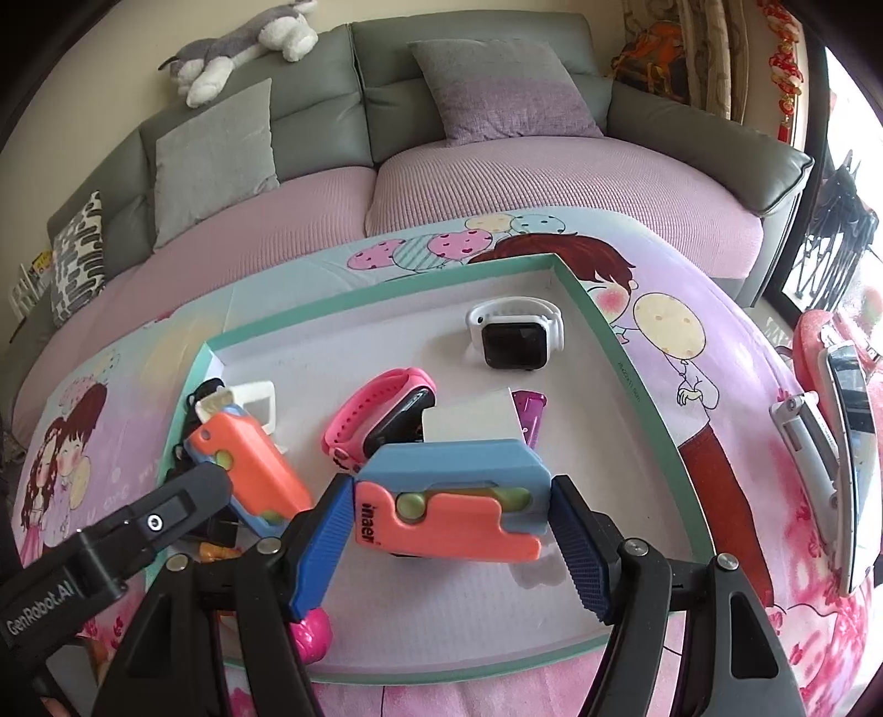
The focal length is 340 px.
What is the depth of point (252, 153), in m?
0.584
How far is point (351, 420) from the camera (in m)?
0.189
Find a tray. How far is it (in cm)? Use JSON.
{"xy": [412, 621], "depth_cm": 12.9}
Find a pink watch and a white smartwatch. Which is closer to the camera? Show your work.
Pink watch: pixel (384, 412), depth ≈ 15.7 cm
White smartwatch: pixel (516, 332), depth ≈ 18.3 cm
Depths: 15.7 < 18.3
Answer: pink watch
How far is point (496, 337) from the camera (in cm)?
18.8
